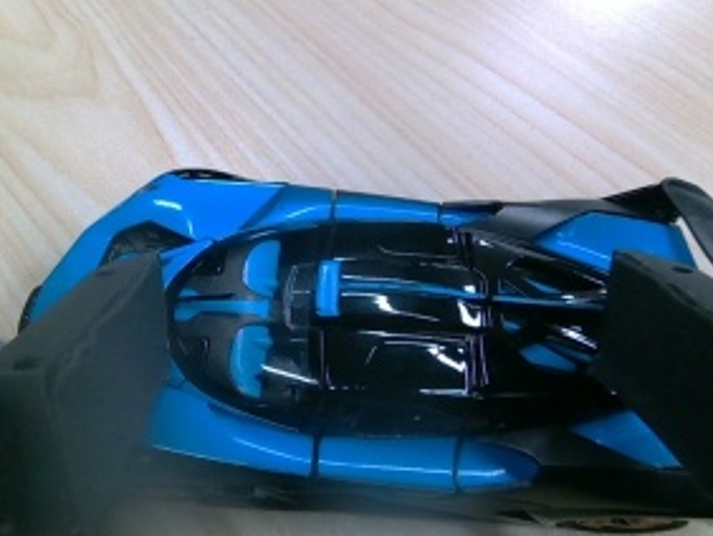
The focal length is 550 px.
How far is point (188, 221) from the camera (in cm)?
11.9
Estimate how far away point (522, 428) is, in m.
0.095
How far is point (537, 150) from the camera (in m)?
0.169
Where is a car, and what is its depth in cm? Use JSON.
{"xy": [388, 319], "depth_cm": 9.7}
